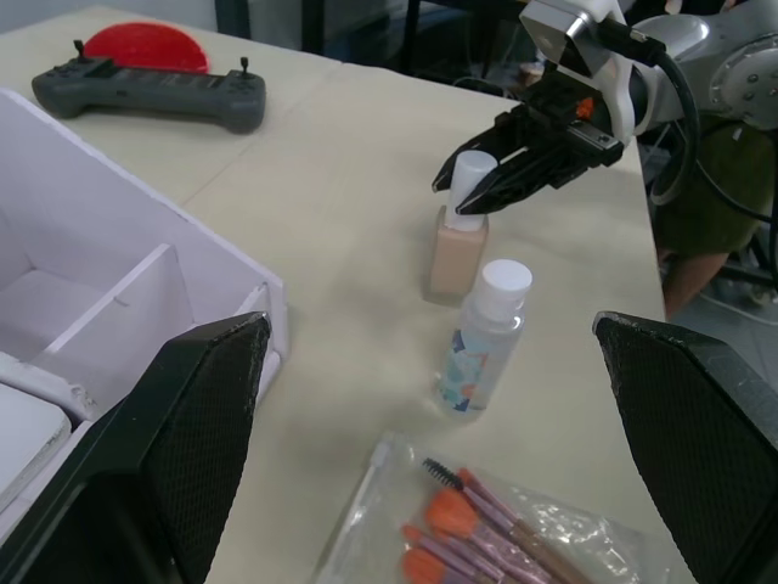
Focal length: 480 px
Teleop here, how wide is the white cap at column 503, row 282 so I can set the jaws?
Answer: 0.023 meters
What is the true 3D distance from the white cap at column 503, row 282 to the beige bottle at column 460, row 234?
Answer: 0.094 meters
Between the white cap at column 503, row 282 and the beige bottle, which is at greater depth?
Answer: the beige bottle
